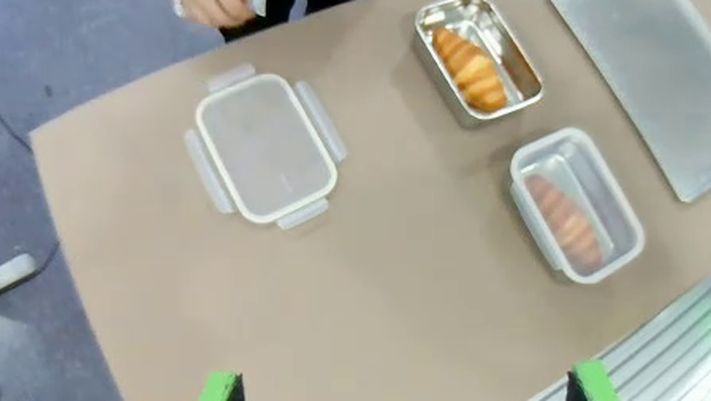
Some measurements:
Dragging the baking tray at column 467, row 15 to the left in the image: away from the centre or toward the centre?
Toward the centre
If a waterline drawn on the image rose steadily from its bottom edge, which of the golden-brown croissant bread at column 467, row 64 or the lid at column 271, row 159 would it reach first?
The lid
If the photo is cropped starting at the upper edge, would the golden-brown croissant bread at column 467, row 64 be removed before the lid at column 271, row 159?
Yes
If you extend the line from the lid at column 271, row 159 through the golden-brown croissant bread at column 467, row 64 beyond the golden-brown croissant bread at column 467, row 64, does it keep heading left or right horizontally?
Right
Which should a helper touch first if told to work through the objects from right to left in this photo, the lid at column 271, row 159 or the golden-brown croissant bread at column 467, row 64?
The golden-brown croissant bread
